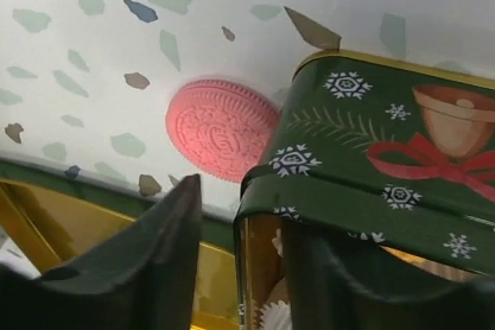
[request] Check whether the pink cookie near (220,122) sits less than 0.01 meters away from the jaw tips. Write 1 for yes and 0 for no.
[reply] 0
